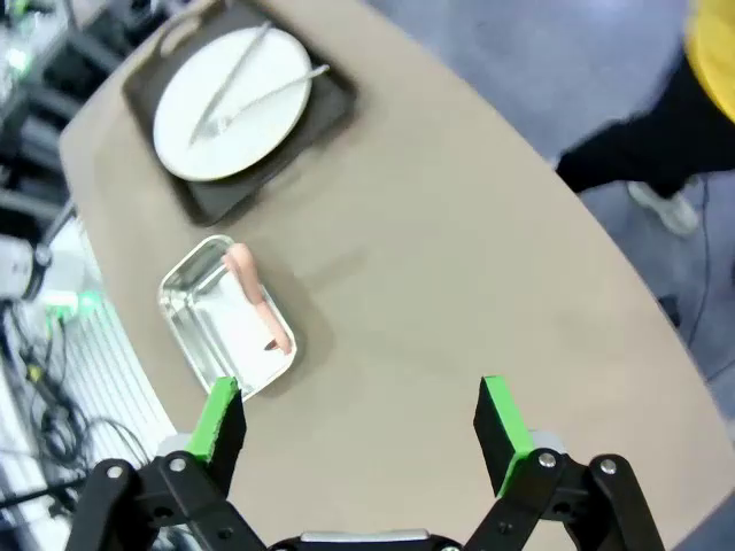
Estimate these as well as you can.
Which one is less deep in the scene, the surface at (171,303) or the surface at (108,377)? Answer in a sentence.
For the surface at (171,303) versus the surface at (108,377), closer to the camera is the surface at (171,303).
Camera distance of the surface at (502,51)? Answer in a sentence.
The surface at (502,51) has a depth from the camera of 139.3 cm.
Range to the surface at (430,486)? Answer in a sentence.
From the look of it, the surface at (430,486) is 44.1 cm from the camera.
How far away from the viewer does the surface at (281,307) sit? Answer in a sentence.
The camera's distance to the surface at (281,307) comes out to 50.4 cm.
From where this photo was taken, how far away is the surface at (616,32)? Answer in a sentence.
The surface at (616,32) has a depth from the camera of 129.4 cm.
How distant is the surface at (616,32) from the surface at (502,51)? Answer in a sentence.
The actual distance between the surface at (502,51) and the surface at (616,32) is close to 53.8 cm.
